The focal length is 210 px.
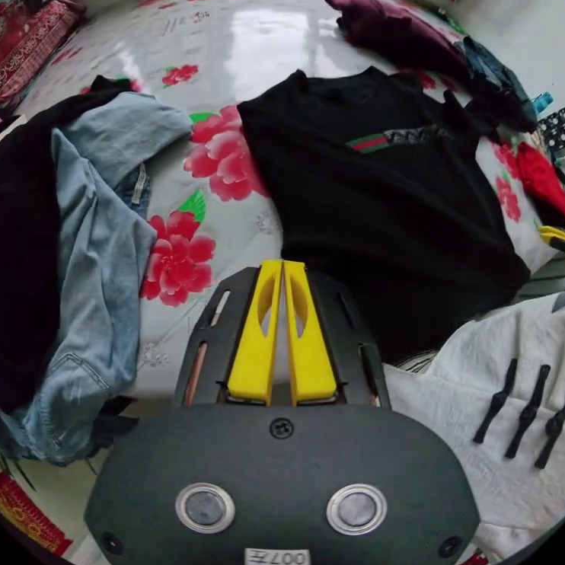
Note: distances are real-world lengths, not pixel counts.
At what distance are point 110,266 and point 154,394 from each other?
0.609 feet

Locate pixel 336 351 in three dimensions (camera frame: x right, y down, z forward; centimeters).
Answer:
(2.0, 2.5, 7.5)

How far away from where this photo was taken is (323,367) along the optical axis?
0.071m

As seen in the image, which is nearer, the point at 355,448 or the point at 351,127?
the point at 355,448

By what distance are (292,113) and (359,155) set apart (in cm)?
12.6

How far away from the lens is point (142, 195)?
0.256 m

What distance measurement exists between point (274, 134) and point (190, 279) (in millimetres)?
232

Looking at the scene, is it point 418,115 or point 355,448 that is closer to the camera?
point 355,448

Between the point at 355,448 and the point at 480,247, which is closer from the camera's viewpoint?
the point at 355,448

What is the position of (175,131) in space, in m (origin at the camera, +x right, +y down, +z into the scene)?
(-0.159, -0.216, 0.242)

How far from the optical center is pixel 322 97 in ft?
0.938

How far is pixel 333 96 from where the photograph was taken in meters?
0.287

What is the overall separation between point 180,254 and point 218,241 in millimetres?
55

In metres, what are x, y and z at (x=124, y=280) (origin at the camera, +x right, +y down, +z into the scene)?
(-0.202, 0.002, 0.232)

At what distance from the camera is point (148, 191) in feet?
0.853

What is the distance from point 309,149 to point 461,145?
1.131ft

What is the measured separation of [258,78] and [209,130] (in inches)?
6.38

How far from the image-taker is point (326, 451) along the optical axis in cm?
4.4

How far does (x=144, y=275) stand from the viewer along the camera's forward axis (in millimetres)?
261

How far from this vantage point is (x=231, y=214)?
0.272m

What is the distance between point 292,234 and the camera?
0.794 ft
